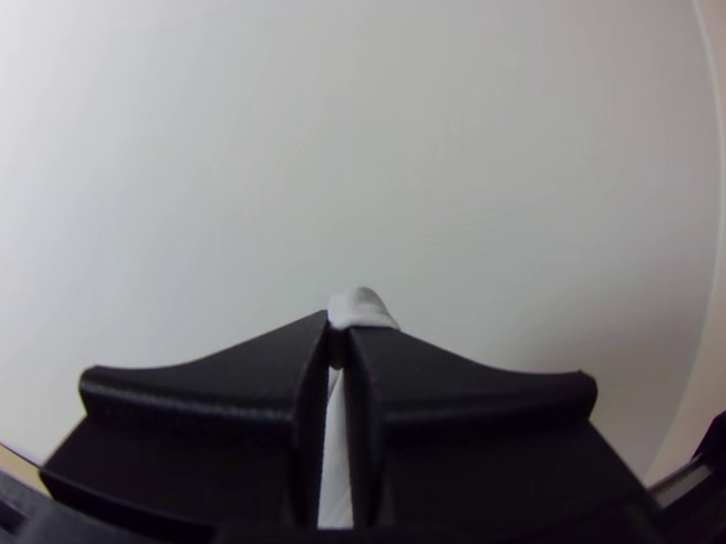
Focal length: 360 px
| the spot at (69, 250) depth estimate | 0.34 metres |
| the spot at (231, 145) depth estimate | 0.33 metres |
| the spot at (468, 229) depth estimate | 0.37 metres |
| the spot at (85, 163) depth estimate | 0.32 metres |
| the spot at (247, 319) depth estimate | 0.37 metres |
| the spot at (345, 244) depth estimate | 0.36 metres |
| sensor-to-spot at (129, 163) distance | 0.33 metres |
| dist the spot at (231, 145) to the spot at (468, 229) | 0.26 metres |
